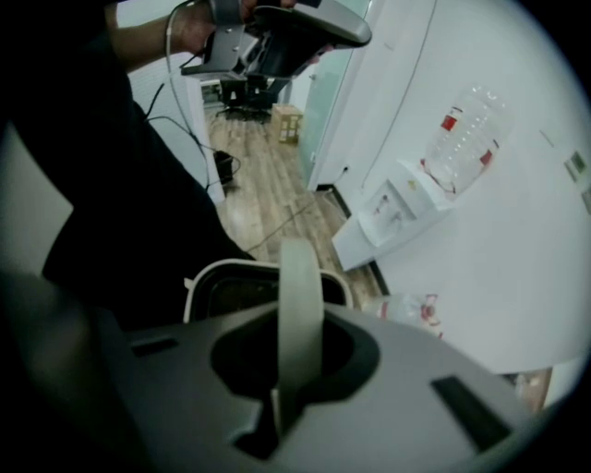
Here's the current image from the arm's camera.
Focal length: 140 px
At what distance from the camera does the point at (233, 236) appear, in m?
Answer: 1.050
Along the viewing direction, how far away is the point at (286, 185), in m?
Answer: 1.424
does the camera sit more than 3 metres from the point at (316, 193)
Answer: no
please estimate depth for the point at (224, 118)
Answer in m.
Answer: 2.241
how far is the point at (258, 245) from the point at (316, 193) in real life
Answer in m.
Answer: 0.814
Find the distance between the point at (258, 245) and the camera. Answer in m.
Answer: 1.049
